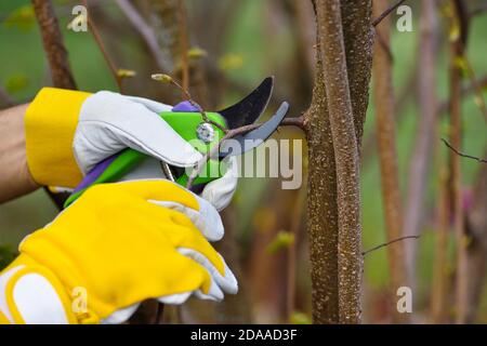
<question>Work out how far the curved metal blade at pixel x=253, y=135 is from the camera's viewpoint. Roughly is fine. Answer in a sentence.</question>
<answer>In camera coordinates, the curved metal blade at pixel x=253, y=135 has a depth of 38 inches.</answer>
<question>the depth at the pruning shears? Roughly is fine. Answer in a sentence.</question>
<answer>The distance between the camera and the pruning shears comes out to 38 inches.</answer>
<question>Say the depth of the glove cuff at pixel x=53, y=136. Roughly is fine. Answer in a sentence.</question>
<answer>The range from the camera to the glove cuff at pixel x=53, y=136 is 40 inches.</answer>
